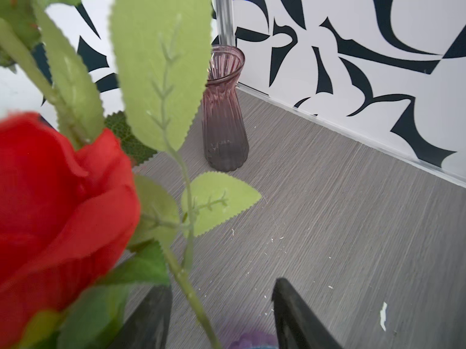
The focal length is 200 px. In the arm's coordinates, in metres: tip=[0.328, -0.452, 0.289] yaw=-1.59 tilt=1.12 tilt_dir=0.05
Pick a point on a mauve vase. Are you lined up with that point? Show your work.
Mauve vase: at (223, 111)
Going straight down, the gripper lands at: (242, 327)
Error right in the image ≈ -0.004 m
Error up in the image ≈ 0.282 m
Image right, in the arm's axes = (cos(yaw), sin(yaw)) = (cos(-1.59), sin(-1.59)) = (-0.019, -1.000)
Image up, in the arm's axes = (-sin(yaw), cos(yaw)) = (1.000, -0.019)
Move = error right × image right + error up × image up = -0.004 × (-0.019, -1.000) + 0.282 × (1.000, -0.019) = (0.282, -0.001) m
New position = tip + move = (0.328, -0.452) + (0.282, -0.001) = (0.610, -0.453) m
Distance to move = √(0.282² + (-0.001)²) = 0.282 m
Lined up (within 0.02 m)? 0.282 ≥ 0.02, so no
